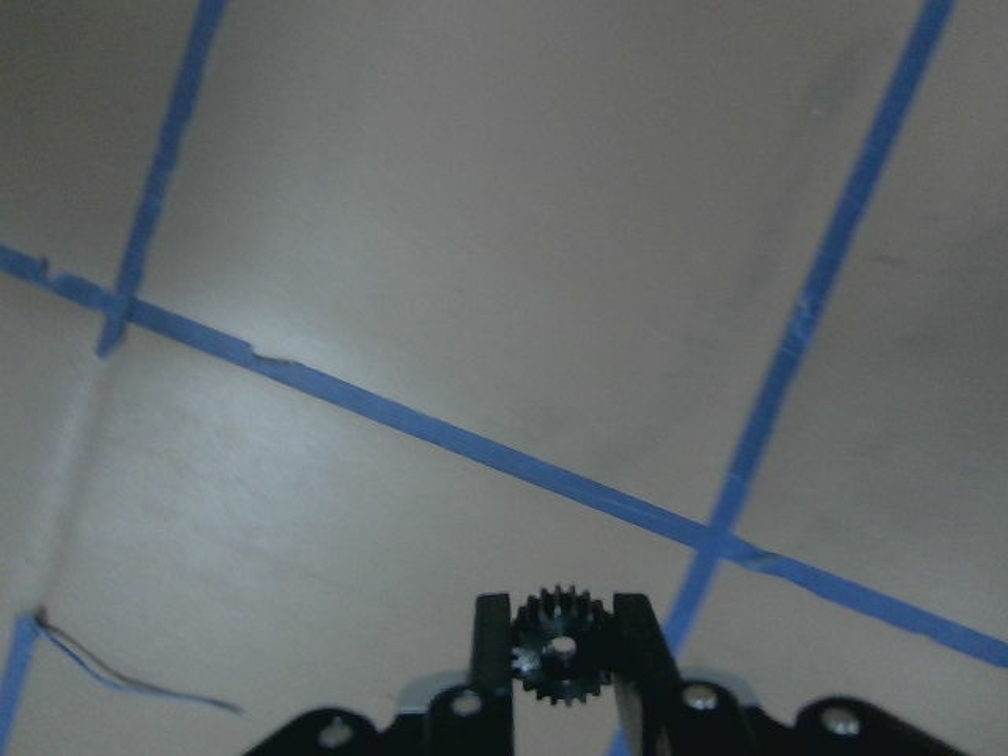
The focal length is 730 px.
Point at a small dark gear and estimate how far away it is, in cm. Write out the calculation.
Position in the image: (561, 629)
Opposite edges: (561, 589), (561, 698)
Span in pixels = 698 - 589 = 109 px
Physical span ~ 2.1 cm
Depth = focal length * physical span / span in pixels = 730 * 2.1 / 109 = 14.1 cm
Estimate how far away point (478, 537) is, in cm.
28.8
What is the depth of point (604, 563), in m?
0.28
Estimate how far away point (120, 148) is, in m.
0.28
